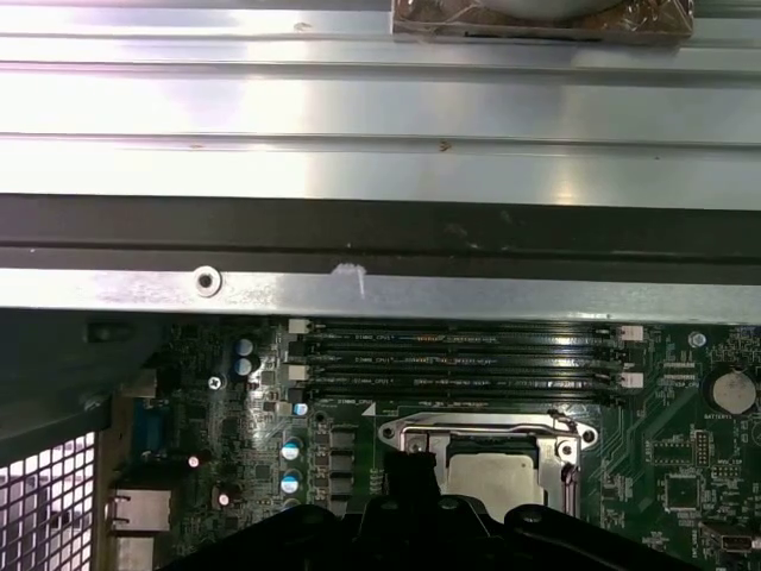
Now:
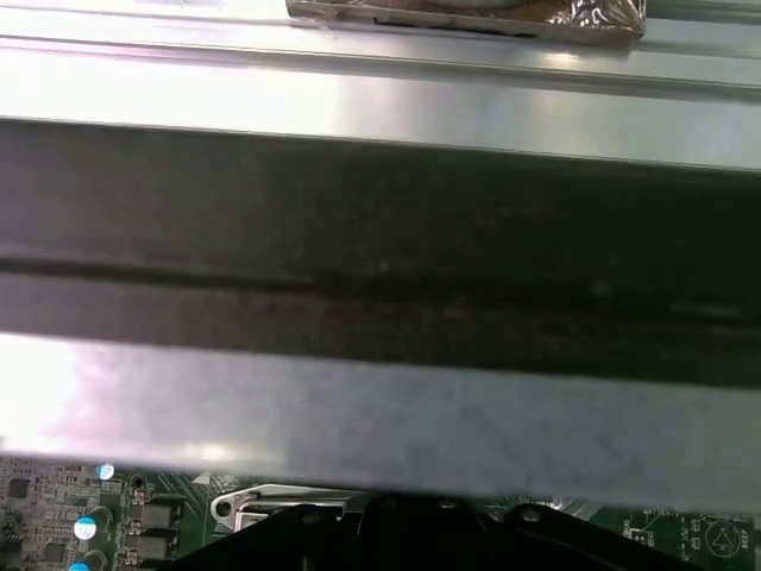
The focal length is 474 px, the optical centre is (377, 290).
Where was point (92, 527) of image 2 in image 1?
[295, 450]
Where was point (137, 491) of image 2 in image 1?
[320, 424]
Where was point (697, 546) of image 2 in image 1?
[745, 440]
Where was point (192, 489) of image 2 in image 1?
[362, 420]
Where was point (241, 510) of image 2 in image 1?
[404, 432]
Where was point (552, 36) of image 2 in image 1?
[613, 40]
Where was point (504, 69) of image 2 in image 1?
[575, 70]
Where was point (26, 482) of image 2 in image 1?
[234, 421]
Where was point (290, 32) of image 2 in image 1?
[395, 47]
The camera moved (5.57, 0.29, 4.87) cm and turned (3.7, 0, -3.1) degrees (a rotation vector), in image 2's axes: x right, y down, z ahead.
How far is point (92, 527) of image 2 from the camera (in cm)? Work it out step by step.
Match in image 1: (295, 450)
Lens distortion: small
With the camera's turn undone = (295, 450) rotated by (-3.7, 0, 3.1) degrees = (283, 480)
Parallax in x = 283 − 92 = 191 px
Pixels from centre = 283 − 377 = -94 px
Depth = (focal length × move right − pixels from centre × move ahead) / parallax = (474 × 5.57 − (-94) × 4.87) / 191 = (2640.18 − (-457.78)) / 191 = 3097.96 / 191 = 16.2 cm
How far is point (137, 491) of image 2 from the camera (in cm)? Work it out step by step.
Match in image 1: (320, 424)
Lens distortion: small
With the camera's turn undone = (320, 424) rotated by (-3.7, 0, 3.1) degrees = (311, 454)
Parallax in x = 311 − 137 = 174 px
Pixels from centre = 311 − 377 = -66 px
Depth = (focal length × move right − pixels from centre × move ahead) / parallax = (474 × 5.57 − (-66) × 4.87) / 174 = (2640.18 − (-321.42)) / 174 = 2961.6 / 174 = 17.0 cm
